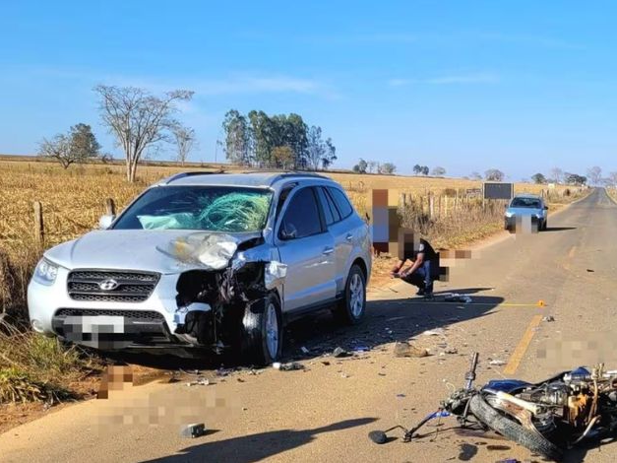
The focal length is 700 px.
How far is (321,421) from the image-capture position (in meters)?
5.05

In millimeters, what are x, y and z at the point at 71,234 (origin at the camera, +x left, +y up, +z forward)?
(5154, -75, 15343)

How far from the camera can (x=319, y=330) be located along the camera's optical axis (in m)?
8.55

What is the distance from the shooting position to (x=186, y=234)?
658 centimetres

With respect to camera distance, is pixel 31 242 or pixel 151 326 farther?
pixel 31 242

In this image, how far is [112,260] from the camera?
600 cm

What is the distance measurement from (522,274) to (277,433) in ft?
36.2

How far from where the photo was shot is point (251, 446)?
457 cm

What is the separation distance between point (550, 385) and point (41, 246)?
21.0ft

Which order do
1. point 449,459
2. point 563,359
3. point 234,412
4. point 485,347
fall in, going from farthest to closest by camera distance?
point 485,347 → point 563,359 → point 234,412 → point 449,459

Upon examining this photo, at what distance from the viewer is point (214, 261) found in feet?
20.1

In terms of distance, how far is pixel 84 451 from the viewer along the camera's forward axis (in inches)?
178

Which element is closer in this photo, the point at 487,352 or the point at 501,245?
the point at 487,352

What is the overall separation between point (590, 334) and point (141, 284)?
15.2 feet

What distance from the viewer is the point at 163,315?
5.74m

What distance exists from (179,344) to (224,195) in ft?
6.95

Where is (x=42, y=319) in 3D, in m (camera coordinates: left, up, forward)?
(2.27, -0.75, 6.04)

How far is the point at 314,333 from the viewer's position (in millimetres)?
8352

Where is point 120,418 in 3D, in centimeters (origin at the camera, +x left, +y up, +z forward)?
(138, -137, 519)

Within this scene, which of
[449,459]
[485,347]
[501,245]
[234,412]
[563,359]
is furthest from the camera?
[501,245]

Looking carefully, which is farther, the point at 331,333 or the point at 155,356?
the point at 331,333

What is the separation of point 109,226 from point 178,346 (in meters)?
2.01

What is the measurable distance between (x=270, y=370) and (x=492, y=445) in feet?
8.15
